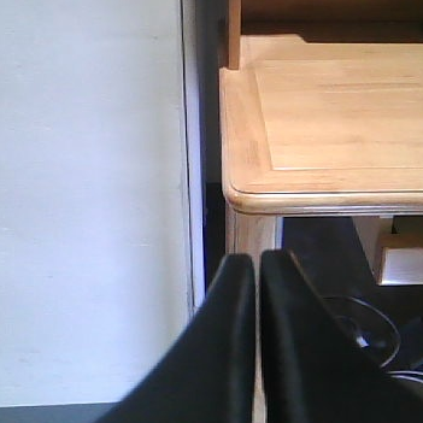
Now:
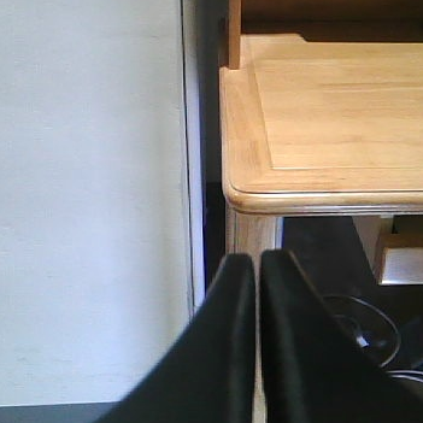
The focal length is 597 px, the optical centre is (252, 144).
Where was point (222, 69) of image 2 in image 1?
[222, 70]
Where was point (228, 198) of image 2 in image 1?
[228, 198]
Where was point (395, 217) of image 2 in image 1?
[395, 217]
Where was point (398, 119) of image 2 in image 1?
[397, 120]
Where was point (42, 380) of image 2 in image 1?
[42, 380]
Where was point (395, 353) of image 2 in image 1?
[395, 354]
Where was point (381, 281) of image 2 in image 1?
[380, 281]
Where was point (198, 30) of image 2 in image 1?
[198, 31]
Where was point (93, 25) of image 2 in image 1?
[93, 26]
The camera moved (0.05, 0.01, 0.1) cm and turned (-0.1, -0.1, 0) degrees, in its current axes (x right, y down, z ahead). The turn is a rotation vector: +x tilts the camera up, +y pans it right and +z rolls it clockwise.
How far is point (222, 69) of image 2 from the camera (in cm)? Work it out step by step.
Match in image 1: (222, 70)
Lens distortion: small
Corrected for the turn = (222, 70) rotated by (0.1, 0.1, 0) degrees = (223, 69)
Disparity in x = 223 - 222 = 1 px, too small to triangulate
Depth ≈ 77.1 cm
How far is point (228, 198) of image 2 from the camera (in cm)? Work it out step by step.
Match in image 1: (228, 198)
Lens distortion: small
Corrected for the turn = (228, 198) rotated by (0.1, 0.1, 0) degrees = (229, 197)
Disparity in x = 229 - 228 = 1 px, too small to triangulate
Depth ≈ 51.2 cm
